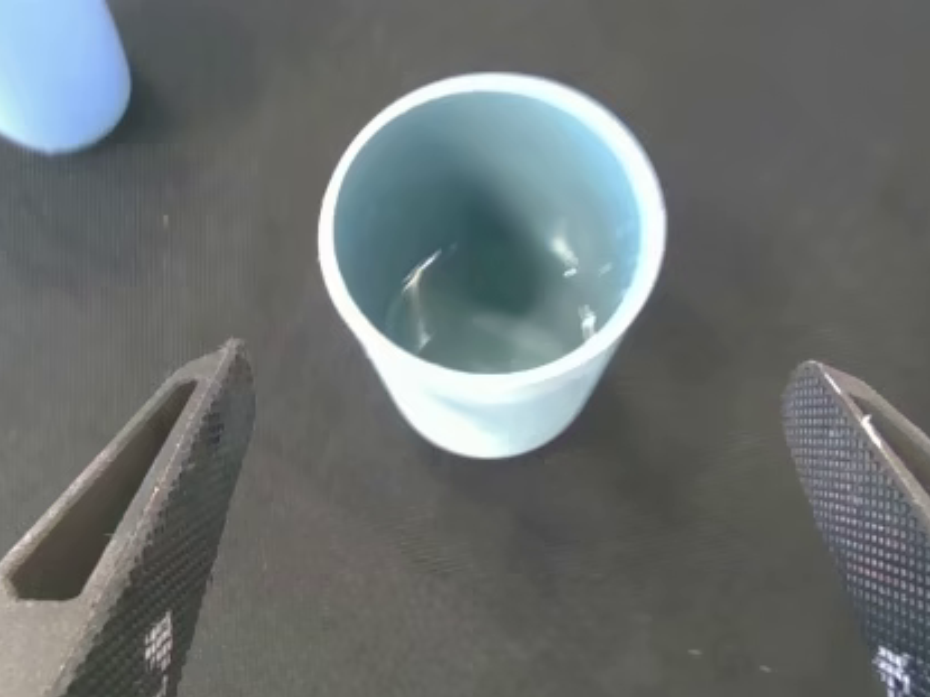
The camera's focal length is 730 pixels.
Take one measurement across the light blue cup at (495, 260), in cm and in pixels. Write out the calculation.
Physical size ≈ 7.2 cm
Edge pixels: (337, 166), (622, 336)
Apparent size = sqrt((622 - 337)^2 + (336 - 166)^2) = 332 px
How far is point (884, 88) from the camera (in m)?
0.272
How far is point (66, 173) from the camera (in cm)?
27.3
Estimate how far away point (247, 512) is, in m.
0.238
